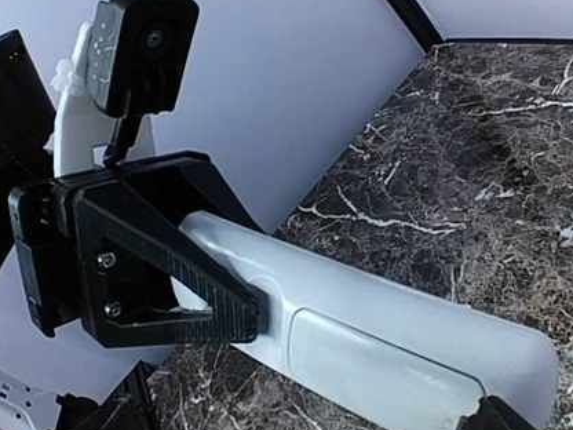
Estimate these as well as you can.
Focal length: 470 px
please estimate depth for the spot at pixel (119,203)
16.4 centimetres

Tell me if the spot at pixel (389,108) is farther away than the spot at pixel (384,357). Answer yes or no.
yes

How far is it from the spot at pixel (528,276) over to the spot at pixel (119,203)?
33.1 centimetres

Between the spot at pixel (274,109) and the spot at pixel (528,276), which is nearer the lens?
the spot at pixel (528,276)

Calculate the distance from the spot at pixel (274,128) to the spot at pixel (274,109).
2.9 centimetres

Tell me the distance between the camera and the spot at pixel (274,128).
69.6 centimetres

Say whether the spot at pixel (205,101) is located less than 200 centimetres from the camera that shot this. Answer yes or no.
yes

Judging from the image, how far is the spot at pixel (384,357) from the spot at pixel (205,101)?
58.1 centimetres

